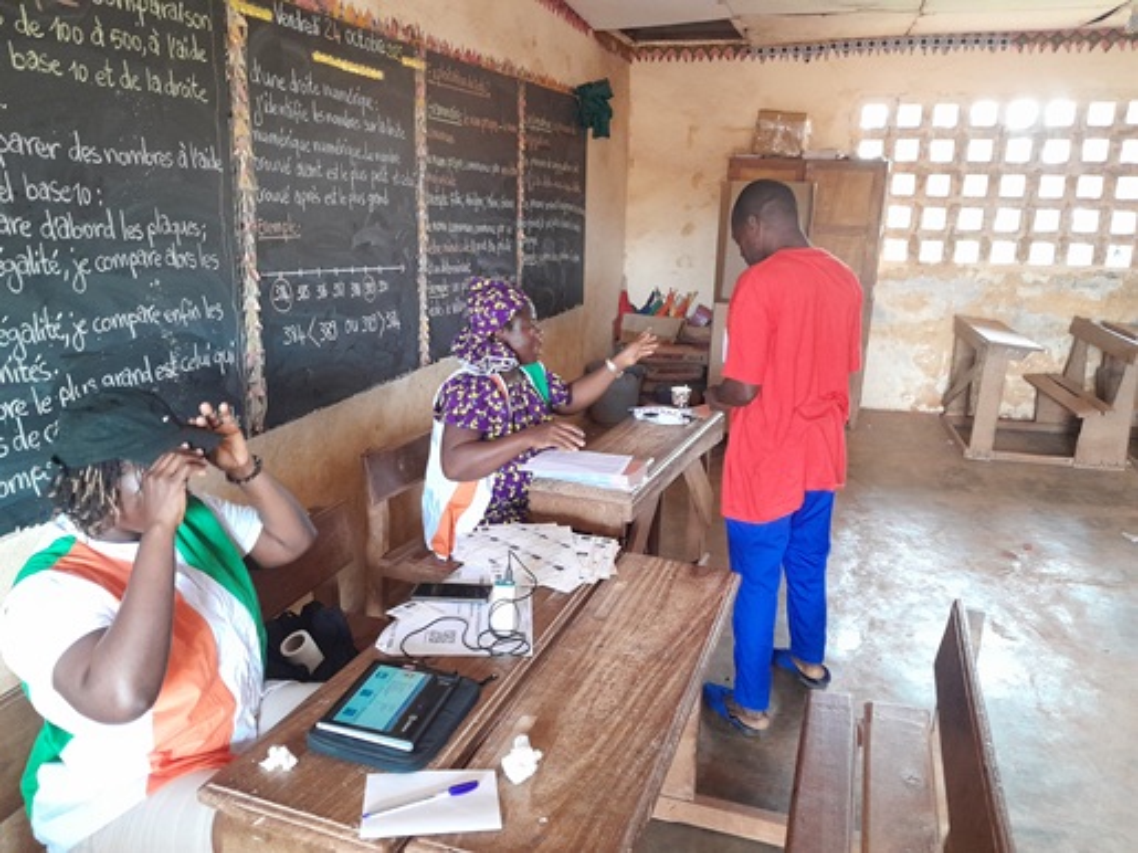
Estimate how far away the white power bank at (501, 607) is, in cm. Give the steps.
Edge pixels: (503, 579), (503, 635)
Real span ~ 11.4 cm
Span in pixels = 635 - 579 = 56 px
Focal length ~ 890 px
Depth = focal length * real span / span in pixels = 890 * 11.4 / 56 = 181.2 cm
